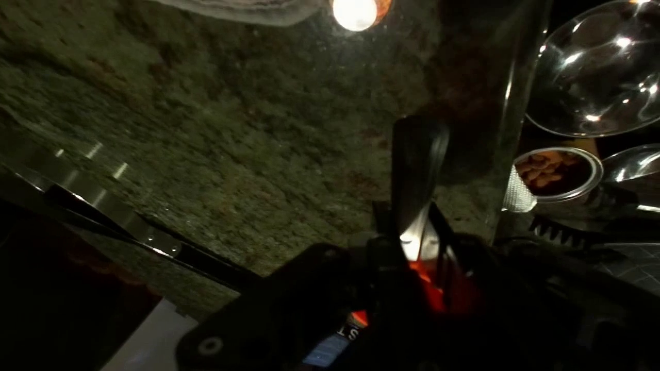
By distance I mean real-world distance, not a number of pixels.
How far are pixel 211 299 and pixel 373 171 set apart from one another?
0.408m

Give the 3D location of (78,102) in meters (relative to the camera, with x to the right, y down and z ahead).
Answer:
(-0.169, -0.056, 0.253)

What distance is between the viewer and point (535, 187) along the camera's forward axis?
39.1cm

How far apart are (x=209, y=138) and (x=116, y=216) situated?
0.533ft

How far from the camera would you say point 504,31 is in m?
0.154

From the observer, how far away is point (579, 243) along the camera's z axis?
49.0 cm

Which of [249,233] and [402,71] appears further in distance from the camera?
[249,233]

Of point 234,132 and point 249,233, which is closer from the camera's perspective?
point 234,132

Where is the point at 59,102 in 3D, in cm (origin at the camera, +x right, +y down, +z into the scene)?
(-18.6, -5.8, 25.8)

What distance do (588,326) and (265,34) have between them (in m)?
0.168

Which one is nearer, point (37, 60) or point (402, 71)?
point (402, 71)

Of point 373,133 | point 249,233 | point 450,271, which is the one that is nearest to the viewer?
point 450,271

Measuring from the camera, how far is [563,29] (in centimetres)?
26.2

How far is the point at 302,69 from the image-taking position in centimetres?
19.1

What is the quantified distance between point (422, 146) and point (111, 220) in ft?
1.036

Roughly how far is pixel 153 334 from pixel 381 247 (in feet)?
4.553

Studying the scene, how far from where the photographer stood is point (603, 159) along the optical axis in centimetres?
36.1

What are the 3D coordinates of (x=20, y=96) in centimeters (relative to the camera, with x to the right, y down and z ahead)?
(-21.7, -6.3, 26.3)

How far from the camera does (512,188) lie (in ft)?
1.226

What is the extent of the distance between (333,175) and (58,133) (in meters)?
0.215

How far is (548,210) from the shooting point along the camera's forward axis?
1.484ft

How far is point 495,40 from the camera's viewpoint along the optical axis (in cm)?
15.7

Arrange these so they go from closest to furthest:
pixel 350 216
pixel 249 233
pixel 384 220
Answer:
pixel 384 220, pixel 350 216, pixel 249 233
